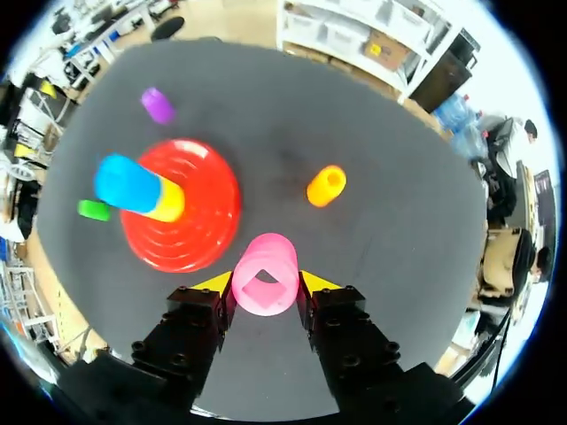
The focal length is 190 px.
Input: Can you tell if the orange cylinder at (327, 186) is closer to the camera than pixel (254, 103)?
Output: Yes.
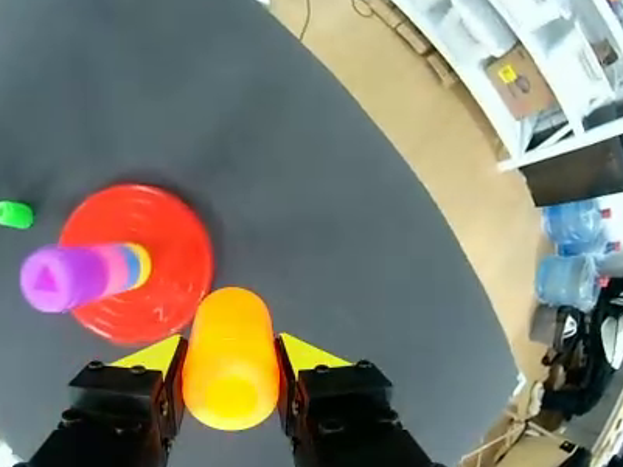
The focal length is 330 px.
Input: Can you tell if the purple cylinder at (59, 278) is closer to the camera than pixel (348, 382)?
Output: No.
